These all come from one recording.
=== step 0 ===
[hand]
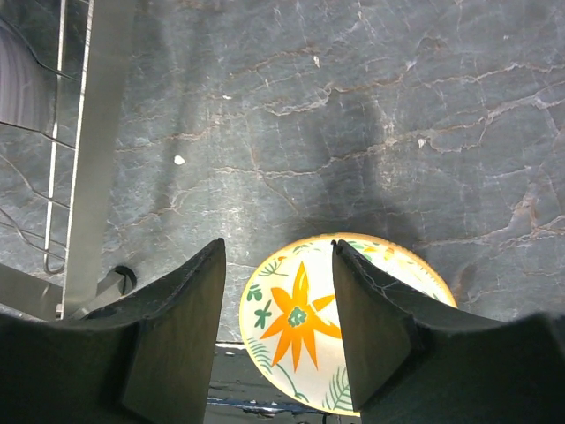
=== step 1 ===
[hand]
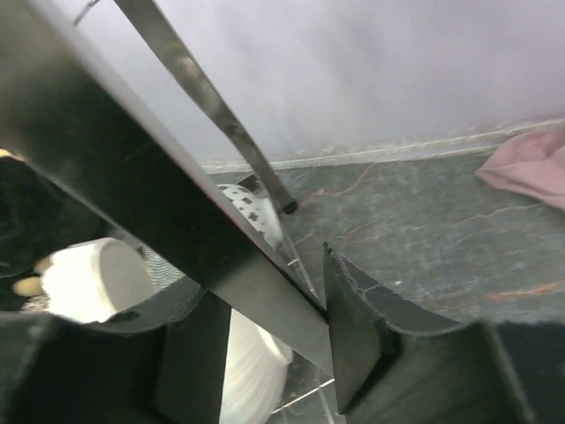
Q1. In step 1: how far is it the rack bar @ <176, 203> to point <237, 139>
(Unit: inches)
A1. 10.4 inches.

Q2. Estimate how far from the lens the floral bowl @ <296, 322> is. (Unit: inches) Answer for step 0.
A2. 9.2 inches.

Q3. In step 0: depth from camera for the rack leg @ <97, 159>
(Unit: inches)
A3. 6.9 inches.

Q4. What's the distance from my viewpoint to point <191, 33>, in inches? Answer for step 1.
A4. 14.6 inches.

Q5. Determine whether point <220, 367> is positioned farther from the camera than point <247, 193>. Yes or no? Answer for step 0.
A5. Yes.

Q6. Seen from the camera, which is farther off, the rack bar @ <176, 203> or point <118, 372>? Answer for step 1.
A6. The rack bar @ <176, 203>.

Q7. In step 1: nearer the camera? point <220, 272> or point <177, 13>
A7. Point <220, 272>.

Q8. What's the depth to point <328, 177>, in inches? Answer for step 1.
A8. 18.3 inches.

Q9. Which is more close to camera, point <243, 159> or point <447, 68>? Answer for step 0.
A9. Point <447, 68>.

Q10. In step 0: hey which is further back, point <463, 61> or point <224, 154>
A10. Point <224, 154>.

